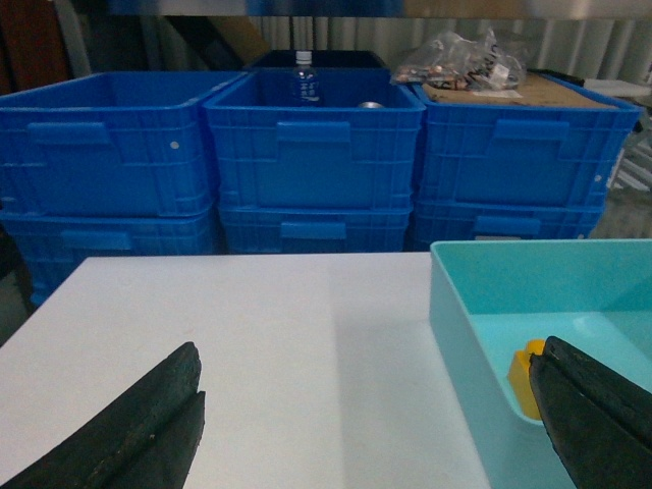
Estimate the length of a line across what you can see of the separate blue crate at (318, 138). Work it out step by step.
Physical span ≈ 28.8 cm
Endpoints: (215, 136), (415, 141)
Span in pixels = √((415 − 215)² + (141 − 136)²) = 200 px
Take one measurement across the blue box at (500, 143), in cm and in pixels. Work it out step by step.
Physical span ≈ 29.7 cm
Endpoints: (427, 143), (622, 143)
Span in pixels = 622 − 427 = 195 px
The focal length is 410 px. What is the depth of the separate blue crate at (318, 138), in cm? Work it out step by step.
Distance = focal length × physical span ÷ span in pixels = 410 × 28.8 ÷ 200 = 59.0 cm
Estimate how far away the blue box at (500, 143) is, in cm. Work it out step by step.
Distance = focal length × physical span ÷ span in pixels = 410 × 29.7 ÷ 195 = 62.4 cm
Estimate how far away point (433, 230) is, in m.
0.71
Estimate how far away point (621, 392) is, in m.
0.08
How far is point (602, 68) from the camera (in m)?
2.03
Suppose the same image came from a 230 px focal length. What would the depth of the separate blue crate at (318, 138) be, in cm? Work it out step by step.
Distance = focal length × physical span ÷ span in pixels = 230 × 28.8 ÷ 200 = 33.1 cm
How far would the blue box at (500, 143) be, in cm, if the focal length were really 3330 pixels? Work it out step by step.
Distance = focal length × physical span ÷ span in pixels = 3330 × 29.7 ÷ 195 = 507.2 cm
